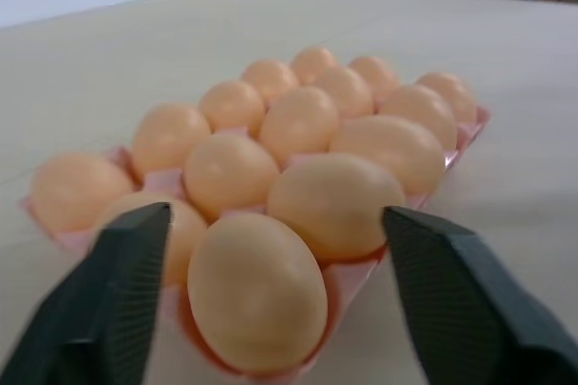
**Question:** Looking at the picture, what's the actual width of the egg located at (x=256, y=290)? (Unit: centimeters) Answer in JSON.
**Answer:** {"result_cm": 3.7}

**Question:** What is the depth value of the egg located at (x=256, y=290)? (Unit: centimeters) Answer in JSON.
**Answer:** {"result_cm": 10.5}

